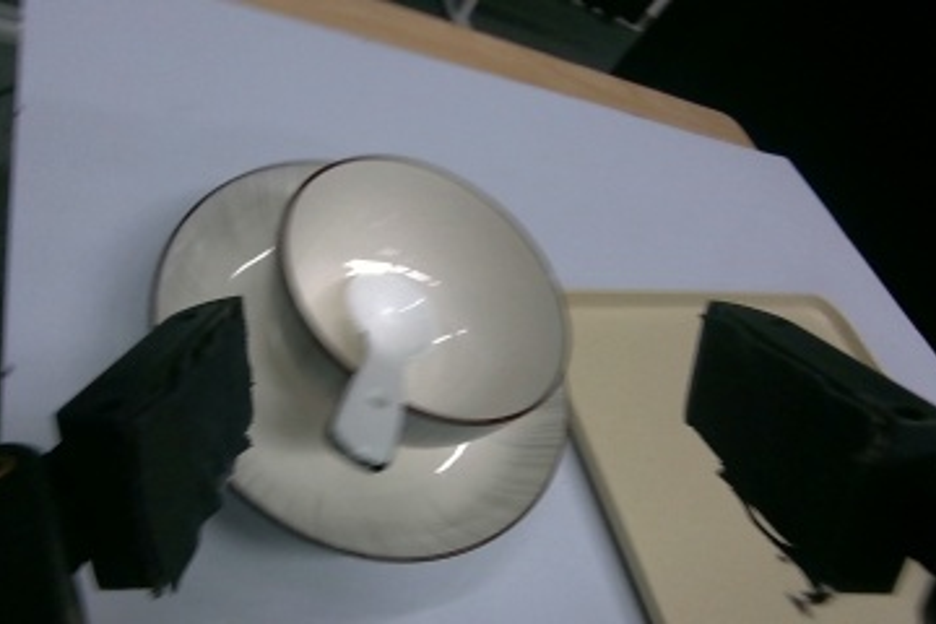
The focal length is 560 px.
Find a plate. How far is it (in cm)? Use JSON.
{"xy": [412, 513], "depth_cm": 20.6}
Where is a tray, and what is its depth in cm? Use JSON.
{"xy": [711, 573], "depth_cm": 27.7}
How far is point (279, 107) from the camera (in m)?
0.31
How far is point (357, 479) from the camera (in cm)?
20.7
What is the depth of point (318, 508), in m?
0.19
